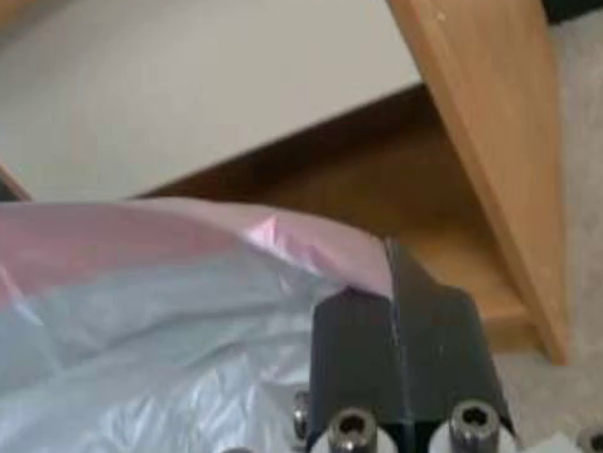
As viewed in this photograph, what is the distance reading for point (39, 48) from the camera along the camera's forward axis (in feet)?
1.468

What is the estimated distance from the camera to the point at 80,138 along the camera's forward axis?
1.670 feet

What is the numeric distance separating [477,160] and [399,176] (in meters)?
0.260

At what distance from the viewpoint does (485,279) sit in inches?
21.88

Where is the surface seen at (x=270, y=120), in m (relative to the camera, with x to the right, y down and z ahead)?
(-0.021, -0.058, 0.452)

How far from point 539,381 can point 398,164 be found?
23.2 centimetres

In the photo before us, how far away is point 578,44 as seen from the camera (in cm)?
72.4

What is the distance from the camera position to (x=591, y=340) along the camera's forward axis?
55.4 centimetres

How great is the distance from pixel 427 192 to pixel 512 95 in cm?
14.4

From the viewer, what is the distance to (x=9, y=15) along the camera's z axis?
1.359ft

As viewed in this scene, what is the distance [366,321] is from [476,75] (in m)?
0.346

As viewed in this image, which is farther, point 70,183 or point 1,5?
point 70,183

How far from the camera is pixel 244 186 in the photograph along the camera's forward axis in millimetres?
809

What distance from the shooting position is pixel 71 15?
421 mm

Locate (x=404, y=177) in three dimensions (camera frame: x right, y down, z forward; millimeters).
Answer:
(114, -40, 671)

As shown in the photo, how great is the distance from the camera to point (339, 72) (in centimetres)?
40.6

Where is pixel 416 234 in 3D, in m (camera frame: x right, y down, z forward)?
(0.119, 0.006, 0.625)

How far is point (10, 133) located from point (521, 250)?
418 millimetres

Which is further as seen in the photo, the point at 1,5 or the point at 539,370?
the point at 539,370

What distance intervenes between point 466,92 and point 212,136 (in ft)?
0.624
